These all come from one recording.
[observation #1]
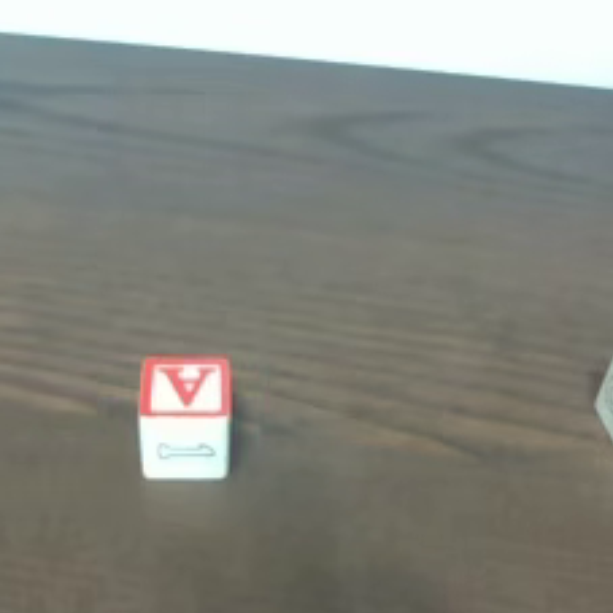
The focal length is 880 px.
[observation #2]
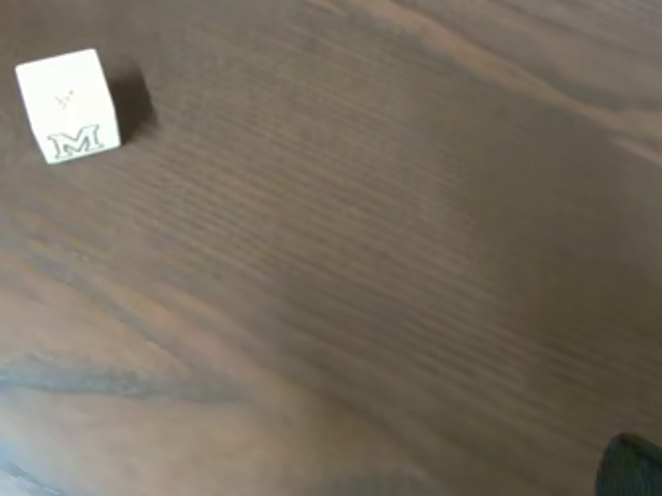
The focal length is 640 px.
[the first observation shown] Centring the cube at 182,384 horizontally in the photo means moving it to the right.
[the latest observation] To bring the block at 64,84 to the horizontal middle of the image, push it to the right.
